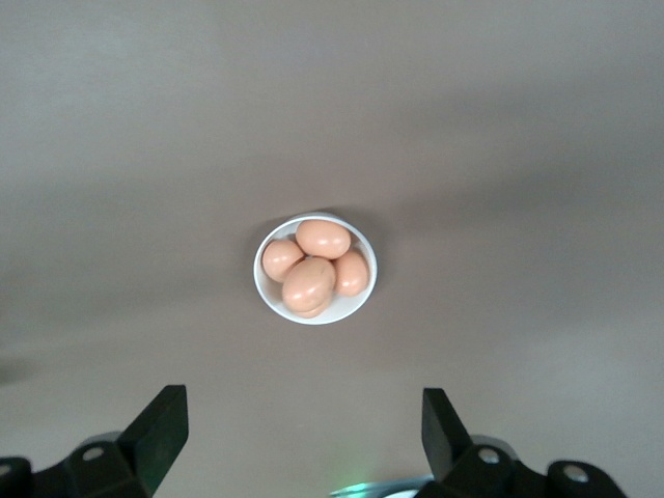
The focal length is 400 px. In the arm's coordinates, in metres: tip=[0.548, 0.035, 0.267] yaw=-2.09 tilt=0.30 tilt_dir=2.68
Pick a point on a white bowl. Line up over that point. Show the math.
White bowl: pixel (342, 306)
Spot straight below the gripper: (315, 215)
Error right in the image ≈ 0.025 m
Error up in the image ≈ -0.098 m
Image right, in the arm's axes = (cos(yaw), sin(yaw)) = (cos(-2.09), sin(-2.09)) = (-0.496, -0.868)
Image up, in the arm's axes = (-sin(yaw), cos(yaw)) = (0.868, -0.496)
Move = error right × image right + error up × image up = 0.025 × (-0.496, -0.868) + (-0.098) × (0.868, -0.496) = (-0.097, 0.027) m
Target = tip + move = (0.548, 0.035) + (-0.097, 0.027) = (0.451, 0.062) m
Distance to move = √((-0.097)² + 0.027²) = 0.101 m
Lined up before the move (within 0.02 m)? 0.101 ≥ 0.02, so no
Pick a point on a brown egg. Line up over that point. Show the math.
Brown egg: pixel (326, 239)
Spot straight below the gripper: (315, 215)
Error right in the image ≈ 0.010 m
Error up in the image ≈ -0.021 m
Image right, in the arm's axes = (cos(yaw), sin(yaw)) = (cos(-2.09), sin(-2.09)) = (-0.496, -0.868)
Image up, in the arm's axes = (-sin(yaw), cos(yaw)) = (0.868, -0.496)
Move = error right × image right + error up × image up = 0.010 × (-0.496, -0.868) + (-0.021) × (0.868, -0.496) = (-0.023, 0.002) m
Target = tip + move = (0.548, 0.035) + (-0.023, 0.002) = (0.525, 0.037) m
Distance to move = √((-0.023)² + 0.002²) = 0.023 m
Lined up before the move (within 0.02 m)? 0.023 ≥ 0.02, so no
